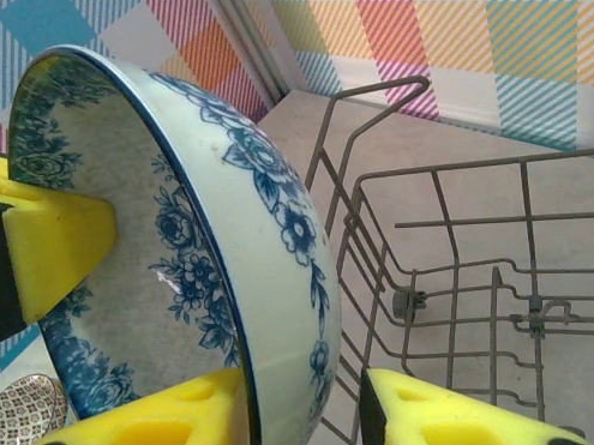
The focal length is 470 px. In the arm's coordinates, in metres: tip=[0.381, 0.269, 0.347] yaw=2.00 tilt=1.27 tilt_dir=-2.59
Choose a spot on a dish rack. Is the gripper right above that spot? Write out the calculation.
Dish rack: pixel (535, 318)
Spot straight below the gripper: (306, 392)
Offset right in the image ≈ 0.089 m
Offset up in the image ≈ 0.176 m
Image right, in the arm's axes = (cos(yaw), sin(yaw)) = (cos(2.00), sin(2.00)) = (-0.416, 0.909)
Image up, in the arm's axes = (-sin(yaw), cos(yaw)) = (-0.909, -0.416)
Move = offset right * image right + offset up * image up = 0.089 * (-0.416, 0.909) + 0.176 * (-0.909, -0.416) = (-0.197, 0.008) m
Target = tip + move = (0.381, 0.269) + (-0.197, 0.008) = (0.184, 0.277) m
Length of the move = sqrt((-0.197)^2 + 0.008^2) = 0.197 m
Lined up (within 0.02 m)? 0.197 >= 0.02, so no
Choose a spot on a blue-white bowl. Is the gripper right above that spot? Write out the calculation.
Blue-white bowl: pixel (210, 184)
Spot straight below the gripper: (306, 392)
Offset right in the image ≈ 0.000 m
Offset up in the image ≈ 0.015 m
Image right, in the arm's axes = (cos(yaw), sin(yaw)) = (cos(2.00), sin(2.00)) = (-0.416, 0.909)
Image up, in the arm's axes = (-sin(yaw), cos(yaw)) = (-0.909, -0.416)
Move = offset right * image right + offset up * image up = 0.000 * (-0.416, 0.909) + 0.015 * (-0.909, -0.416) = (-0.014, -0.006) m
Target = tip + move = (0.381, 0.269) + (-0.014, -0.006) = (0.367, 0.263) m
Length of the move = sqrt((-0.014)^2 + (-0.006)^2) = 0.015 m
Lined up (within 0.02 m)? 0.015 < 0.02, so yes
